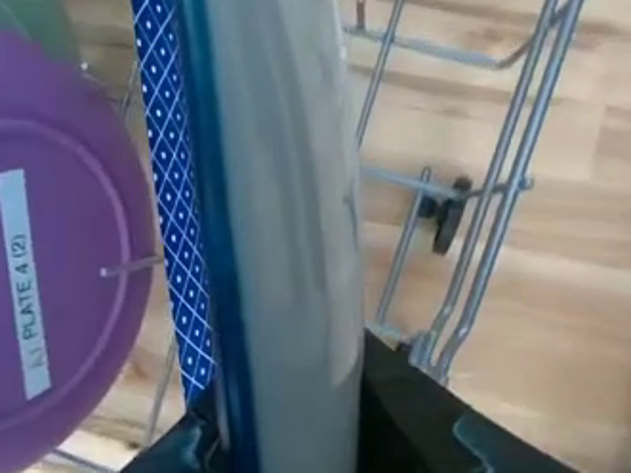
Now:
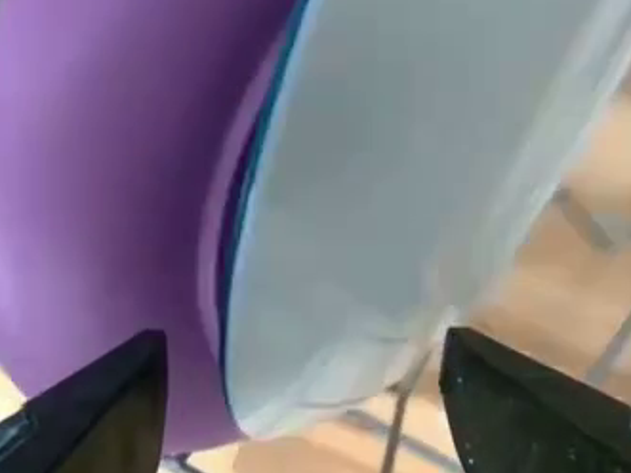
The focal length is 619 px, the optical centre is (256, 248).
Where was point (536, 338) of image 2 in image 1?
hidden
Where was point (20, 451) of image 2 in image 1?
on the gripper
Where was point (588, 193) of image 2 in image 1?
hidden
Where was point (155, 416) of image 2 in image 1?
on the gripper
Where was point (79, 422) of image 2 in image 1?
on the gripper
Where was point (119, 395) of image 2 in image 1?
on the gripper
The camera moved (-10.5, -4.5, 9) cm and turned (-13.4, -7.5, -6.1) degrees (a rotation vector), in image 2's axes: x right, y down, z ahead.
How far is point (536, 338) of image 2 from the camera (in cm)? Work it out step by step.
In image 1: hidden, so can't triangulate
Depth by eye: about 29.3 cm
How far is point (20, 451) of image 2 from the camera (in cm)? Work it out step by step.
In image 1: it moves with the camera, so can't triangulate
Depth by eye: about 6.2 cm
